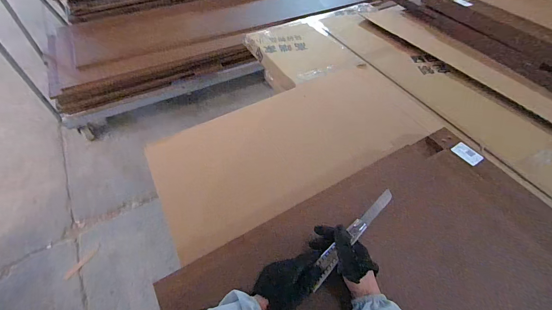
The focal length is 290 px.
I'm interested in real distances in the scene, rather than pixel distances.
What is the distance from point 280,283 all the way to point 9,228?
1.779m

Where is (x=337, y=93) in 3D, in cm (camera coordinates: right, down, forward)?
(19.8, -19.8, 92.1)

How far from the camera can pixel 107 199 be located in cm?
163.3

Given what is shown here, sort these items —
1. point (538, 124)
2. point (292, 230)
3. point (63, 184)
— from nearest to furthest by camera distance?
point (292, 230) < point (538, 124) < point (63, 184)

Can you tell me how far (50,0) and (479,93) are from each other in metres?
2.763

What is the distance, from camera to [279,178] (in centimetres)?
75.8

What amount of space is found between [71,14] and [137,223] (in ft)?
5.796

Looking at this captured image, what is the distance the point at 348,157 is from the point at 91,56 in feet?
5.705

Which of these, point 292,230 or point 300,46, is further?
point 300,46

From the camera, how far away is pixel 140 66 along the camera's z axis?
1.844 meters

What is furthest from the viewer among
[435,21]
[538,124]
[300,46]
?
[435,21]

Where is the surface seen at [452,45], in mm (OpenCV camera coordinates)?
(803, -498, 1292)

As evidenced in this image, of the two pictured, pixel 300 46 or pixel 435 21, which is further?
pixel 435 21

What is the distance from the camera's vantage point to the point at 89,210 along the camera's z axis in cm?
160.1

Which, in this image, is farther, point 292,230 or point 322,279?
point 292,230

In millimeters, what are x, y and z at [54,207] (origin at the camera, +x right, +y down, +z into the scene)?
(-1243, 296, 1613)

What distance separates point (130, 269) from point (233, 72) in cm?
132.8

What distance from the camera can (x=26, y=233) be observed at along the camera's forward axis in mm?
1523

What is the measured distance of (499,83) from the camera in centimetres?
116.0

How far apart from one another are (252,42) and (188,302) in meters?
0.932

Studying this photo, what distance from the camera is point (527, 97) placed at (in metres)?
1.179

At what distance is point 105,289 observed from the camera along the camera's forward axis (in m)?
1.350

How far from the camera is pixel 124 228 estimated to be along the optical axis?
152.0 centimetres
